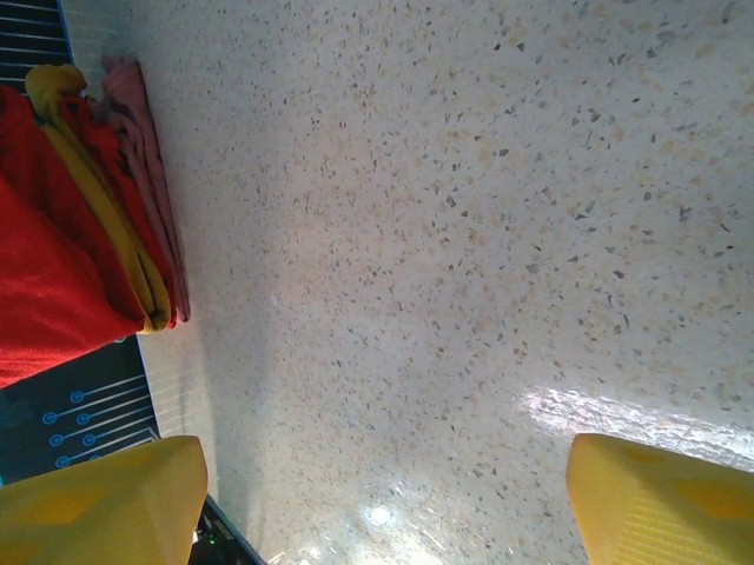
### Tell me the gap between the fingertips and the orange t-shirt at (59, 259). I need it in meters. Leave out the unit.
0.344

